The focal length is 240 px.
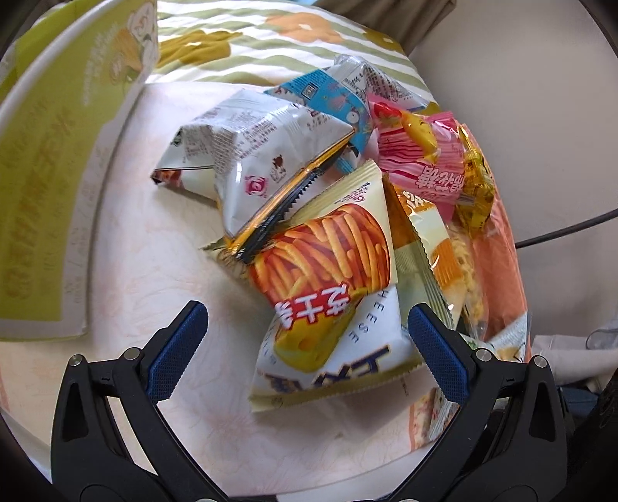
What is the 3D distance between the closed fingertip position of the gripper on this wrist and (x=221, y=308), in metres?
0.057

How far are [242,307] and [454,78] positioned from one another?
1122 millimetres

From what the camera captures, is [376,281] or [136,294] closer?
[376,281]

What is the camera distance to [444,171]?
0.520 ft

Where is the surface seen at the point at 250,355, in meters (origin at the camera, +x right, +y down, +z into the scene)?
(-0.038, 0.075, 0.136)

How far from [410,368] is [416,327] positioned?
0.091ft

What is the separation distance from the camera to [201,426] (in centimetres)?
10.9

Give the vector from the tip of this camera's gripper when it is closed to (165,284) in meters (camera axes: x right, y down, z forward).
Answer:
(-0.093, -0.005, 0.003)

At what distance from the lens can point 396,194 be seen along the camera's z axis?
12.4cm

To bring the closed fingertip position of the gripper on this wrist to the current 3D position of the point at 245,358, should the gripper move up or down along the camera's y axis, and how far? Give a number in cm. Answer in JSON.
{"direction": "down", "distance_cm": 4.2}

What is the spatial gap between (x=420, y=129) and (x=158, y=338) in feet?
0.663

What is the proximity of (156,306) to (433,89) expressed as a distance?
1202 millimetres

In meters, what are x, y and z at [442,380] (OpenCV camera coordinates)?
(0.049, 0.052, 0.065)

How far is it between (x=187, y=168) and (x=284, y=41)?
2.174 feet

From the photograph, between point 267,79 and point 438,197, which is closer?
point 438,197

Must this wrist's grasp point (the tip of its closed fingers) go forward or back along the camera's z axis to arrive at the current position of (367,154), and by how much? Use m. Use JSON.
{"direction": "forward", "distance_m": 0.035}

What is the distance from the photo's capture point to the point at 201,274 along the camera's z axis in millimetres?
143

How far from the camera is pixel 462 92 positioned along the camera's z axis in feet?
2.202

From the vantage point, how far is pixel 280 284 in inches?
3.80

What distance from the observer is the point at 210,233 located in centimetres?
15.3

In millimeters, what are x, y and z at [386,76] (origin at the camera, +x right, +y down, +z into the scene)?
(66, -139, 161)

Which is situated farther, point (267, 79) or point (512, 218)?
point (512, 218)

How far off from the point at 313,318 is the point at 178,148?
142 millimetres

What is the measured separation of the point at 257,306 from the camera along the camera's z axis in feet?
0.490

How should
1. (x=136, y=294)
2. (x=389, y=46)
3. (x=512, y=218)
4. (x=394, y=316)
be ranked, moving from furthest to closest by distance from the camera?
(x=389, y=46), (x=512, y=218), (x=136, y=294), (x=394, y=316)

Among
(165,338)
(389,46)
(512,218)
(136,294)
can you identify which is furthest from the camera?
(389,46)

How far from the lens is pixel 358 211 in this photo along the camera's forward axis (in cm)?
11.1
